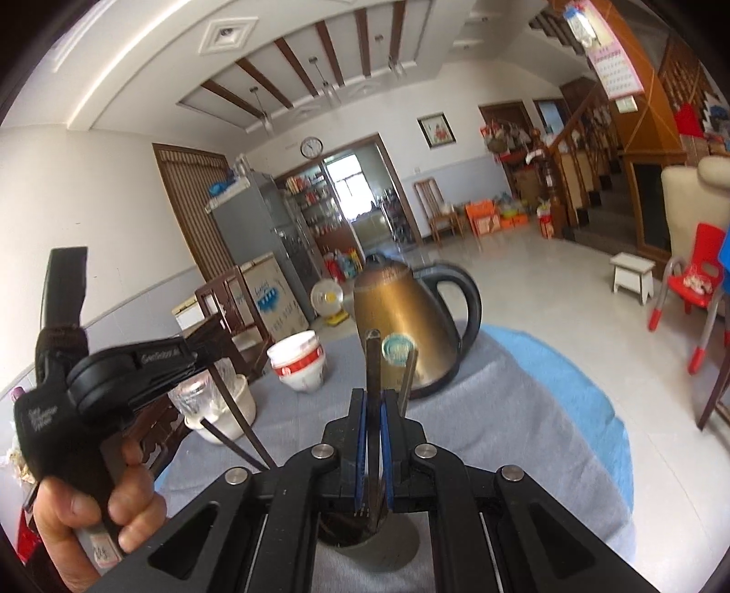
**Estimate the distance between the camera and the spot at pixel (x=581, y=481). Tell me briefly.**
Estimated at 191 mm.

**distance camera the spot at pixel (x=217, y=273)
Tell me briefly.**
2547 mm or so.

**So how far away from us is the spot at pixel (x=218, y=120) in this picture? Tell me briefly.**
The depth is 2371 mm.

